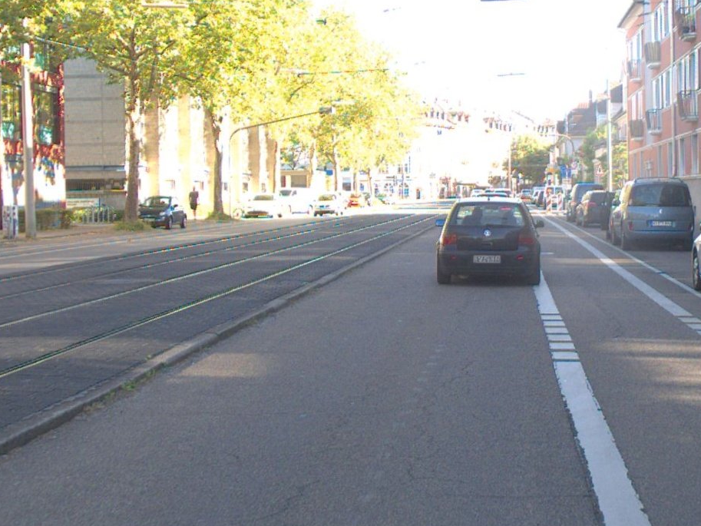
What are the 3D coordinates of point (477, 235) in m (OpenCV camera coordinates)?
(1.98, -0.41, 19.28)

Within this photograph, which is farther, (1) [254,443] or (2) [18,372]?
(2) [18,372]

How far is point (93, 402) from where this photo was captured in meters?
8.78

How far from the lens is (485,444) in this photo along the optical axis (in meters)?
7.60

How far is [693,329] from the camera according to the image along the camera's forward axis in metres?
13.8

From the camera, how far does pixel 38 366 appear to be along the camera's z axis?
10255 millimetres

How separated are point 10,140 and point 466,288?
127 ft

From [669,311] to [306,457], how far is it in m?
9.45

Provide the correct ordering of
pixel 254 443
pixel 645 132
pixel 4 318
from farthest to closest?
pixel 645 132 > pixel 4 318 > pixel 254 443

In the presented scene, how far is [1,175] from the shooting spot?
5293cm

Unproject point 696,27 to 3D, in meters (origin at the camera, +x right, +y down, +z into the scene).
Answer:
(13.49, -8.76, 47.16)

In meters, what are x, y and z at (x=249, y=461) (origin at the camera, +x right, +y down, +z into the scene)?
(-0.57, 1.08, 7.26)

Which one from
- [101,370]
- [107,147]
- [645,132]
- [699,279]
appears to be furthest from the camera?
[107,147]

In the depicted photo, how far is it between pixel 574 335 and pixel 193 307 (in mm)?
4673

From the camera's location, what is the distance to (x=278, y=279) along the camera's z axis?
2008cm

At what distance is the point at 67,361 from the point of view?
10.5 m

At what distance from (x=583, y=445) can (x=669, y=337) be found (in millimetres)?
5824

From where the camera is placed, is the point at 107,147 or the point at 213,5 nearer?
the point at 213,5

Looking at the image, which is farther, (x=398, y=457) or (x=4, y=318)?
(x=4, y=318)

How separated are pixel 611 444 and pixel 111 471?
2971 mm

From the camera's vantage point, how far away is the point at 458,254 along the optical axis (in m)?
19.5

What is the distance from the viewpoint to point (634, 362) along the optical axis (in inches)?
435

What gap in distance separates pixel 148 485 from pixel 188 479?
253 millimetres
